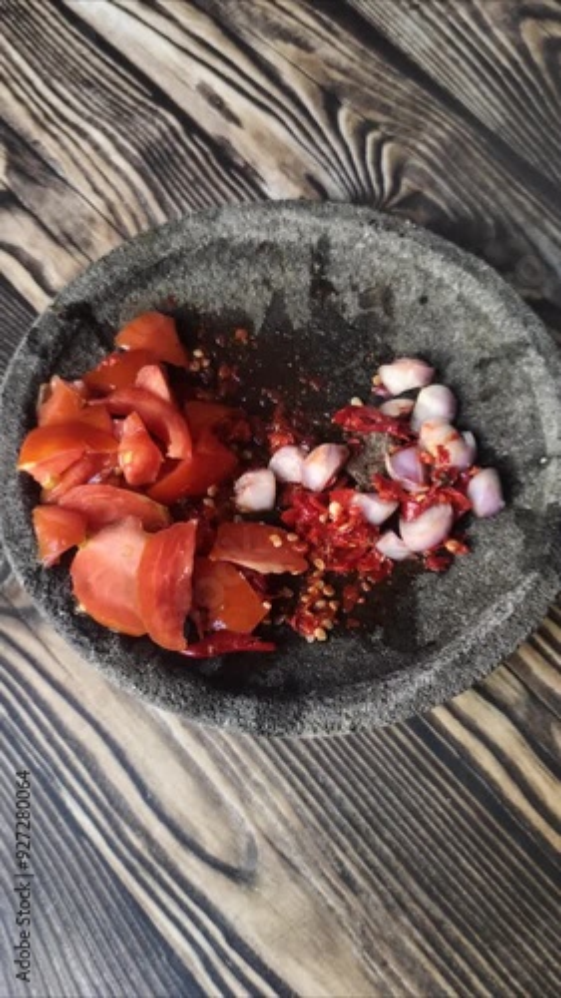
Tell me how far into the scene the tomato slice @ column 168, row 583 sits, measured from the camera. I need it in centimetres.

The range from the camera to the tomato slice @ column 168, row 583 is 66.3 centimeters.

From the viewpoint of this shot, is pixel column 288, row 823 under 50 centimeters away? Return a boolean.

false

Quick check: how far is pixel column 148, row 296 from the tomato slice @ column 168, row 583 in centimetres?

In the real scene, pixel column 148, row 296 and the tomato slice @ column 168, row 583 are separated by 12.6 centimeters, point to point.

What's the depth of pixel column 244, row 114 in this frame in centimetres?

Seen from the camera, pixel column 244, row 114 lies at a depth of 78.6 centimeters.

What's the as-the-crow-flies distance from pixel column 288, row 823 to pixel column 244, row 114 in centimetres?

Straight-line distance, pixel column 288, row 823 to pixel column 244, row 114: 30.1 centimeters.

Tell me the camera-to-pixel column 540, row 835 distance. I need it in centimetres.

The z-distance from the camera to pixel column 540, row 835 is 69.4 centimeters.

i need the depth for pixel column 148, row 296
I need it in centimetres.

Seen from the camera, pixel column 148, row 296 lies at a depth of 72.3 centimeters.

